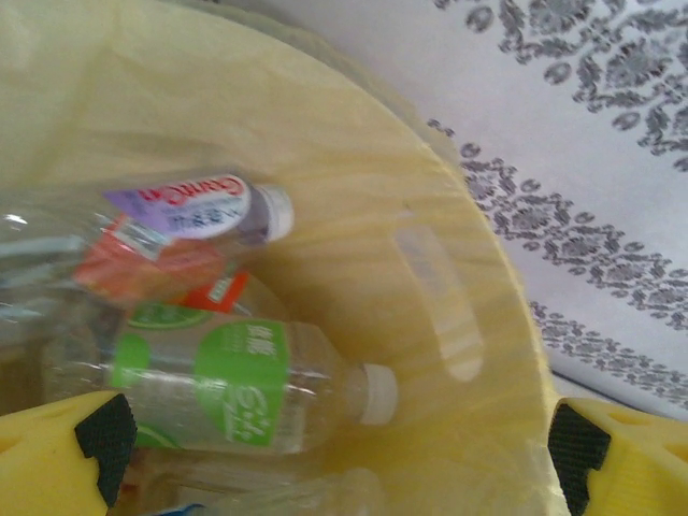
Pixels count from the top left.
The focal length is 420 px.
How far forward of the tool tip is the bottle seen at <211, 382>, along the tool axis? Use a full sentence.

Ignoring sideways offset, the bottle seen at <211, 382> is ahead of the fingertips along the gripper's pointing direction by 70mm.

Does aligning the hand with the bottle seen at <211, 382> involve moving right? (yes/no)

No

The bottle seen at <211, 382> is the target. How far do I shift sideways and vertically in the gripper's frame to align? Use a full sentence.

The sideways and vertical offset from the gripper's axis to the bottle seen at <211, 382> is 55mm left and 54mm down.

